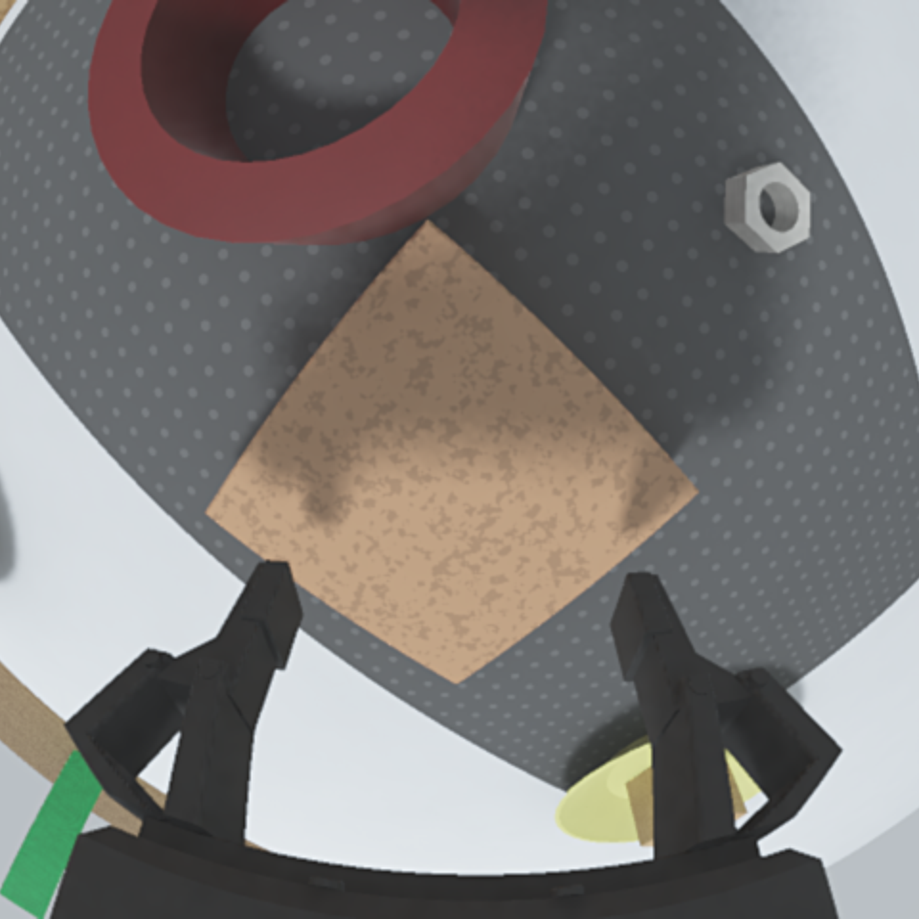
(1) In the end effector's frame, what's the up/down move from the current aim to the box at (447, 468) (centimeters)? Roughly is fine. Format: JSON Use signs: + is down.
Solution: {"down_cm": -2}
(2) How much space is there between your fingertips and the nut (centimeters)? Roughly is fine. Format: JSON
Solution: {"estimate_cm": 16}
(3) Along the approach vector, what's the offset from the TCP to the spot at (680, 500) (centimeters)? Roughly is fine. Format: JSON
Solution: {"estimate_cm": 3}
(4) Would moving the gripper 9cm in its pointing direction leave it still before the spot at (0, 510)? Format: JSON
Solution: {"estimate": false}
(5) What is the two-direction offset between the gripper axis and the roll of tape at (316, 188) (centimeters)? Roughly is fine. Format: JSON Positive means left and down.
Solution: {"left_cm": 3, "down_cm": -10}
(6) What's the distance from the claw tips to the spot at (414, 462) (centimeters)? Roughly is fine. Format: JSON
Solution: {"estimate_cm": 4}
